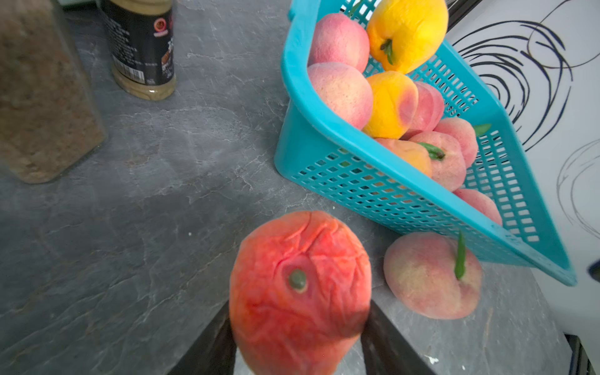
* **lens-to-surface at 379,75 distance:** 24 centimeters.
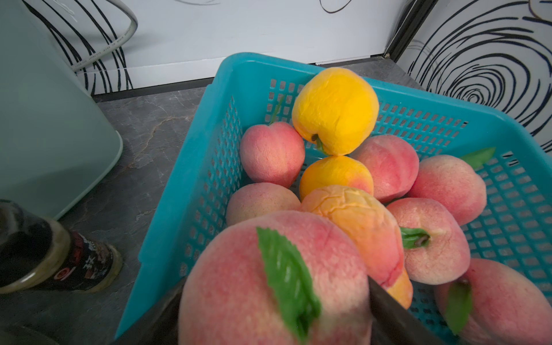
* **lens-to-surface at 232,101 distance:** 20 centimeters.
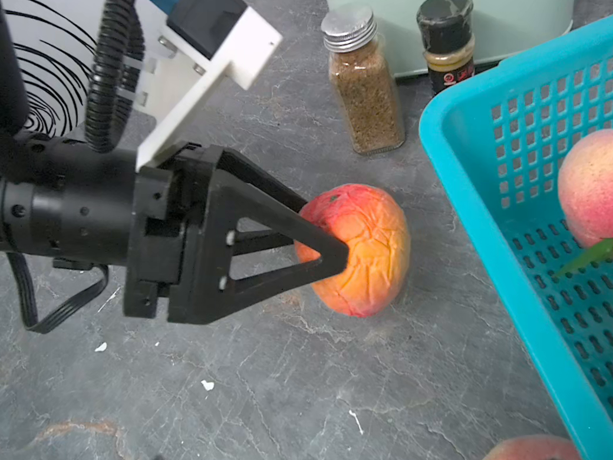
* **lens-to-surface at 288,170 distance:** 40 centimeters.
